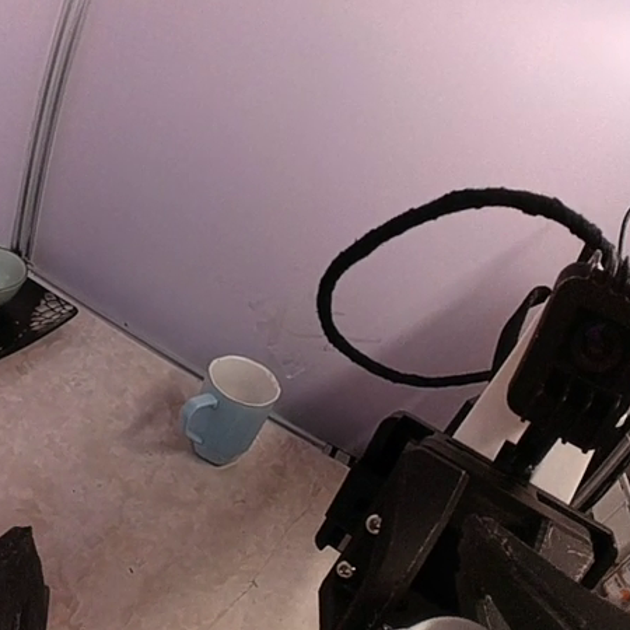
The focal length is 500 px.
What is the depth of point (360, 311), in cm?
65.3
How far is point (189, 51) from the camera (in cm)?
63.0
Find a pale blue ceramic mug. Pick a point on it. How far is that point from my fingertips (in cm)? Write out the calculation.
Where the fingertips would meet: at (249, 556), depth ≈ 9.4 cm
Pale blue ceramic mug: at (221, 419), depth ≈ 51.3 cm
Forward = object depth - fingertip depth = 51.3 - 9.4 = 41.9 cm
Right of the fingertips ≈ -2.4 cm
Down from the fingertips ≈ 6.3 cm
Distance = sqrt(forward^2 + right^2 + down^2) = sqrt(41.9^2 + (-2.4)^2 + 6.3^2) = 42.4 cm
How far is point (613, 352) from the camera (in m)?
0.104
